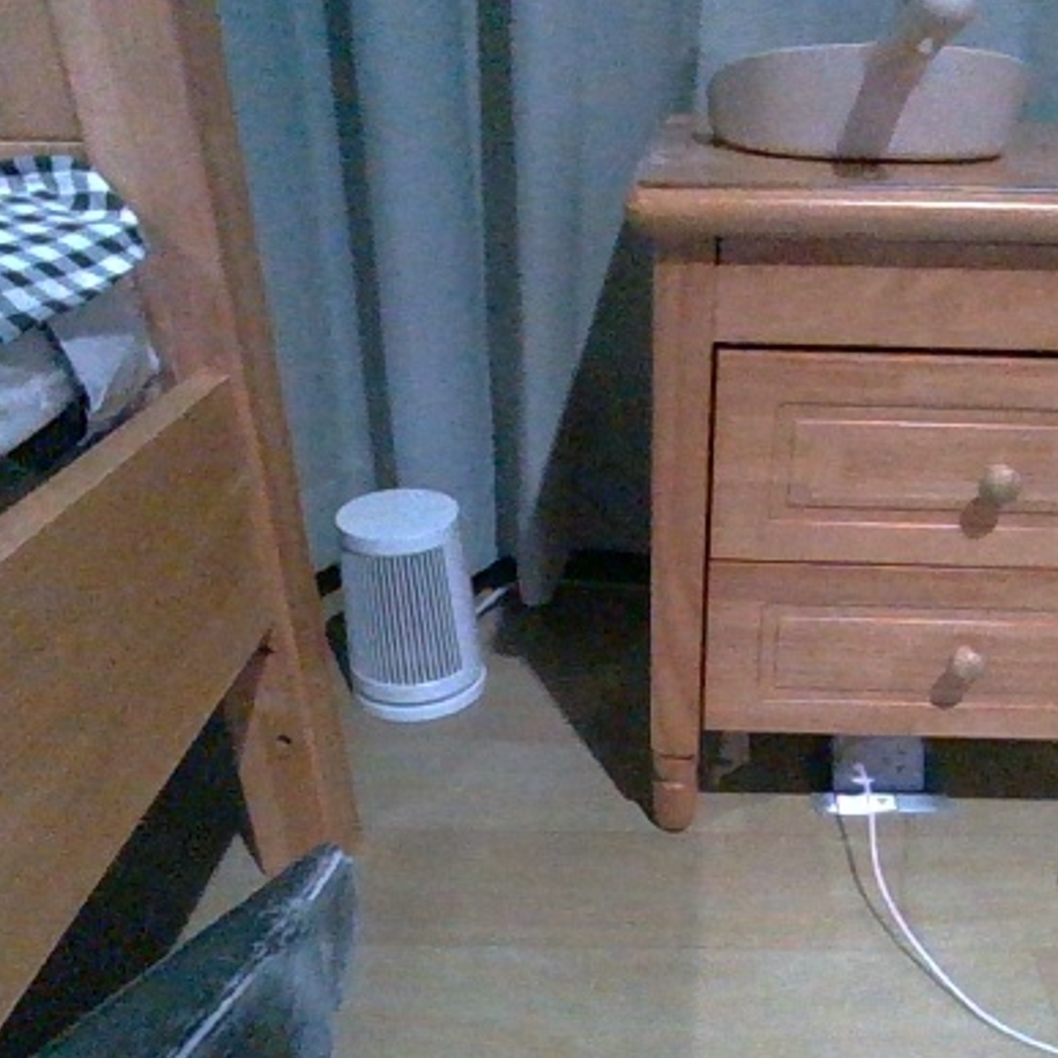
[request] closer one? the beige dustpan seen at <867, 97> / the small white ribbed appliance seen at <408, 600>
[reply] beige dustpan
[request] Estimate the distance that separates the wooden nightstand seen at <1015, 468> and the small white ribbed appliance seen at <408, 600>. Use centimeters. Leave out the unit.
[reply] 52.7
[request] What's the small white ribbed appliance seen at <408, 600>'s width in centimeters? Leave out the unit.
[reply] 11.1
[request] Estimate the physical length of the small white ribbed appliance seen at <408, 600> from the picture. Use centimeters. Leave out the unit.
[reply] 20.9
[request] I want to know how far the wooden nightstand seen at <1015, 468> is from the camera. Use centimeters. Leave out the unit.
[reply] 71.6
